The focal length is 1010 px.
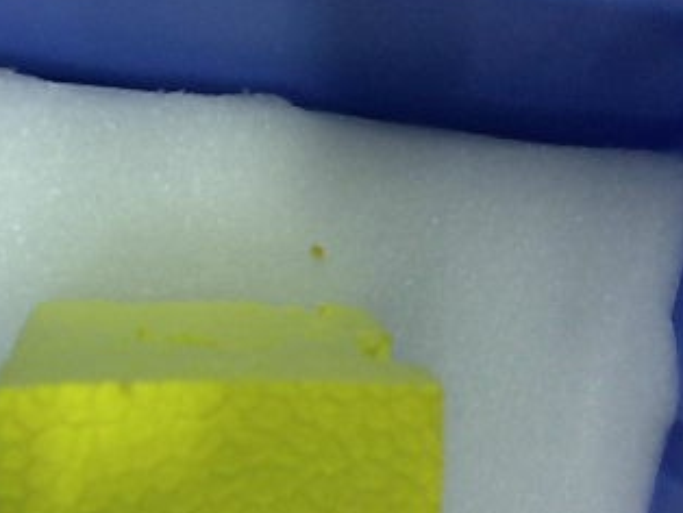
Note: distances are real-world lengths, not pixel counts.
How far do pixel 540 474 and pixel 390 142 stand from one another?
0.069m

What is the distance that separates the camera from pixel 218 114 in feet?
0.604

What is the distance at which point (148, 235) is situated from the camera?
0.183 metres

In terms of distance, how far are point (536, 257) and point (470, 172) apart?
0.81 inches

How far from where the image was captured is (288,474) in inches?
5.08

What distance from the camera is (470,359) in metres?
0.195

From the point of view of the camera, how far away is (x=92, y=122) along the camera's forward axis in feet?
0.591

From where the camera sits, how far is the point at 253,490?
128 mm

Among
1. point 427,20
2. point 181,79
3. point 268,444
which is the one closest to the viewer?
point 268,444

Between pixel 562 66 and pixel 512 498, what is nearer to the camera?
pixel 562 66

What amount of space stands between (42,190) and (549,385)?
10.2 cm

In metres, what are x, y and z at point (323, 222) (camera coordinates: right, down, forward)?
(-0.004, -0.006, 0.189)

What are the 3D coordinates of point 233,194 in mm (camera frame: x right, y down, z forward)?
(-20, -11, 185)

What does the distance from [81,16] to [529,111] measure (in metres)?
0.084

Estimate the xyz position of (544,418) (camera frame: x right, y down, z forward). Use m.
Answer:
(0.038, 0.031, 0.198)

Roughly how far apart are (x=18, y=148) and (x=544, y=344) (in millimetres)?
105

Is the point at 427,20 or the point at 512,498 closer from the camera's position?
the point at 427,20

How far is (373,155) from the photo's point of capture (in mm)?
189

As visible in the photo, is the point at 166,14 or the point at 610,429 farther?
the point at 610,429

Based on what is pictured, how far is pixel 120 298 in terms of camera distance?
0.602 feet

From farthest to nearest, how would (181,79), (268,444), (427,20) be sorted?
(181,79) > (427,20) > (268,444)

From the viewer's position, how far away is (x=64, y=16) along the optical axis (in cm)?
16.5
